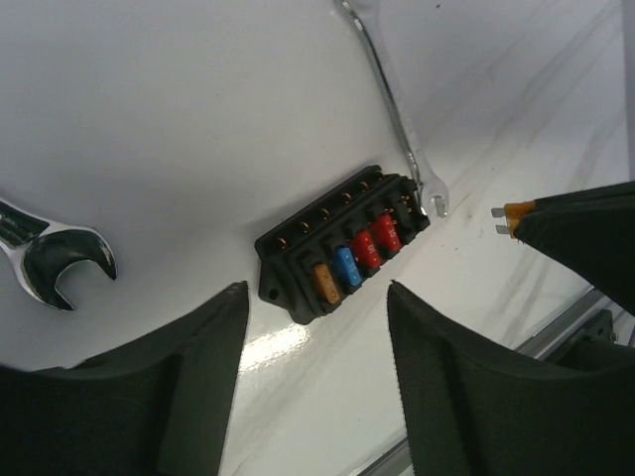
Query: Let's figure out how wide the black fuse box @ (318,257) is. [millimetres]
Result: approx. 49 mm
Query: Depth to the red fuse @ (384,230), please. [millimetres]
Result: approx. 200 mm
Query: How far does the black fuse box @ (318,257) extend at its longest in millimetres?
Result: approx. 103 mm
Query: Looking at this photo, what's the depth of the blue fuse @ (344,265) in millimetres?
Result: approx. 183 mm
